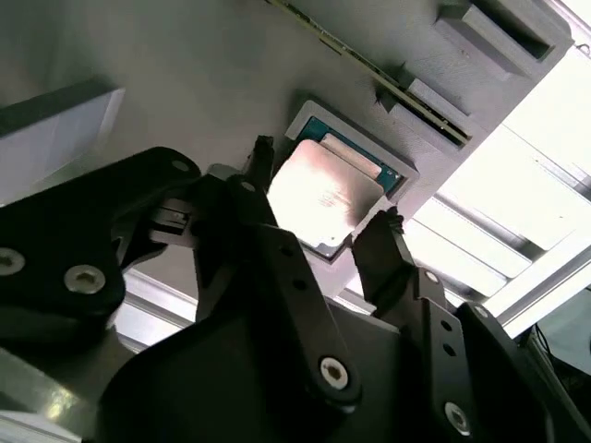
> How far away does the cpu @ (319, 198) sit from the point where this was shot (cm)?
16.1 cm
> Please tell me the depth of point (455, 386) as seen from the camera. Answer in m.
0.073 m
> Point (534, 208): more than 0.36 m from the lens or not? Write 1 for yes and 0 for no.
0
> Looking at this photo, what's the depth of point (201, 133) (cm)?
16.3 cm
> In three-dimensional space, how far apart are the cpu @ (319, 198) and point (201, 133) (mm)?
60 mm
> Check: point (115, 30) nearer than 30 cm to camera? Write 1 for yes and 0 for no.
1
